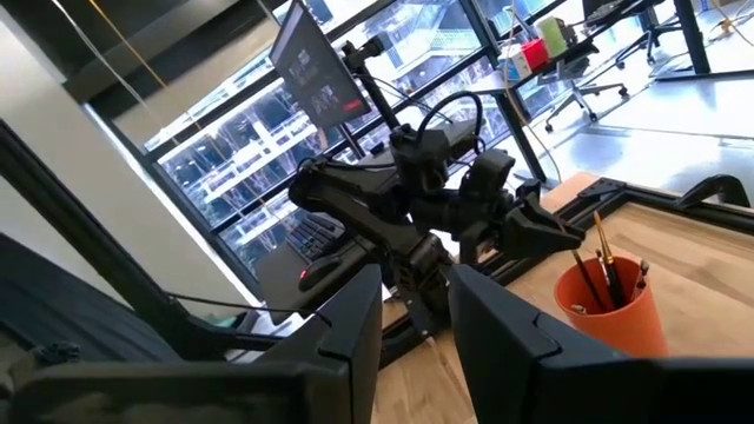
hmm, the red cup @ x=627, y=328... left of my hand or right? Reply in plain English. Should be right.
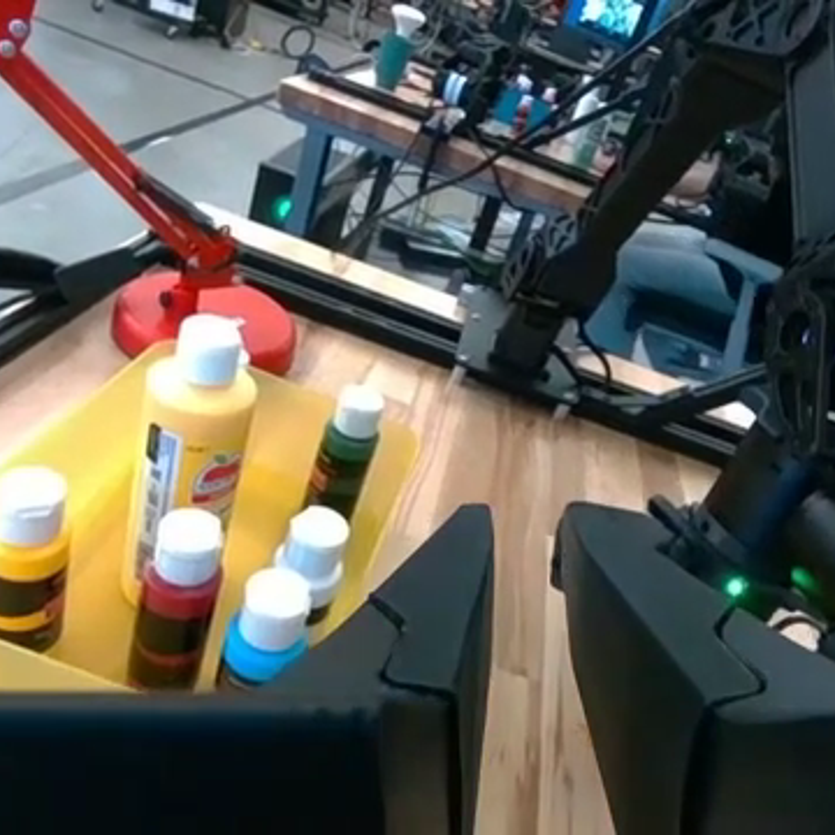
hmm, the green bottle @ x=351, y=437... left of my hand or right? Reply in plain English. Should be left.
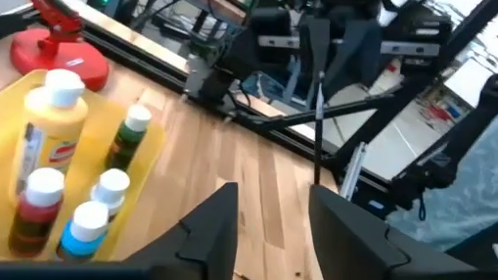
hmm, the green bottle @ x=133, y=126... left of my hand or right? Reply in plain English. Should be left.
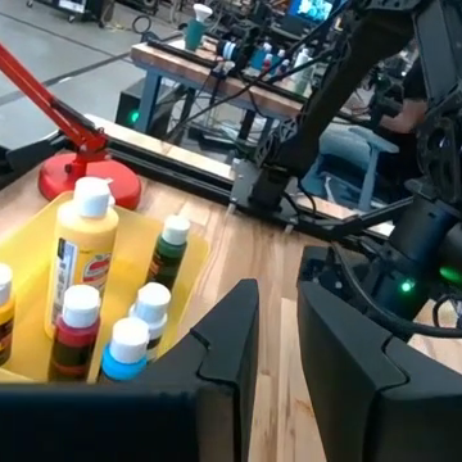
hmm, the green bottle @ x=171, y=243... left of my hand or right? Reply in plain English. Should be left.
